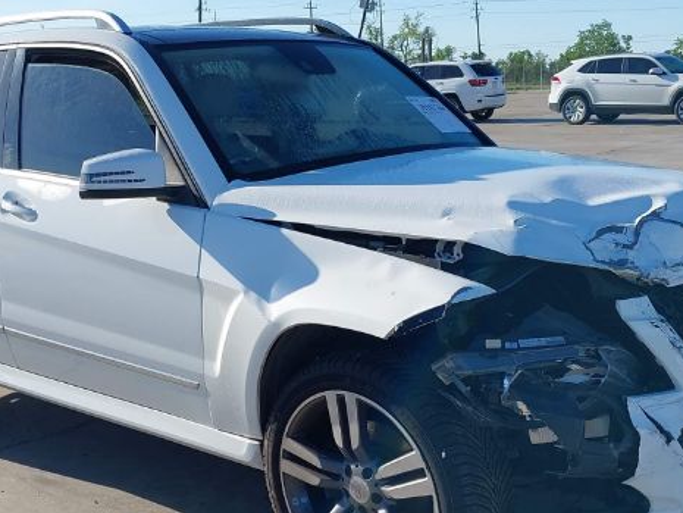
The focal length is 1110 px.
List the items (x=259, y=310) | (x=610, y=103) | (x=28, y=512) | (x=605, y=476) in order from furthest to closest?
(x=610, y=103), (x=28, y=512), (x=259, y=310), (x=605, y=476)

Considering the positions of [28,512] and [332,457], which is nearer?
[332,457]

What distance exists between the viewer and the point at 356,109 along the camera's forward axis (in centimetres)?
472

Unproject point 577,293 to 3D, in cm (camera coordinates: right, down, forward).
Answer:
(71, 11, 334)

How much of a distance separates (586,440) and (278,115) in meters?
1.91

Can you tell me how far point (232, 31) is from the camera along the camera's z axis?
488 cm

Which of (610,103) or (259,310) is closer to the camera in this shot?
(259,310)

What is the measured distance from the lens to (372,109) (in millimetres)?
4801

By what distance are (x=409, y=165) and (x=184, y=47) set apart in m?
1.03

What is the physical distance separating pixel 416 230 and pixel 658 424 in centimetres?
90

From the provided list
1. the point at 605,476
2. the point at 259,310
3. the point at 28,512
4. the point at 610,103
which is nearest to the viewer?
the point at 605,476

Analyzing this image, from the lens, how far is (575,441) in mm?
3100

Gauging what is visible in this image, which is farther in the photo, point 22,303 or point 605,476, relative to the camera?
point 22,303

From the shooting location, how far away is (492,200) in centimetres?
342

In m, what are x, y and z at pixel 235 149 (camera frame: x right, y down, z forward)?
(-0.39, -0.39, 4.11)

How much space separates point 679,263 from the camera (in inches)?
129

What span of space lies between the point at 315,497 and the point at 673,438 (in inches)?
50.1

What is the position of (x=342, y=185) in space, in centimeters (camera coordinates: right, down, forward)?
(0, -24, 376)

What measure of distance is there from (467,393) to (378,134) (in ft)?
5.59

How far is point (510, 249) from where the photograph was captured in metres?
3.19

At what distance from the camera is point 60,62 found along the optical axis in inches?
181

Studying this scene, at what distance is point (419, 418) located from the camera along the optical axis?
3244mm

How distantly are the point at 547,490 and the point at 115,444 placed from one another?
259cm
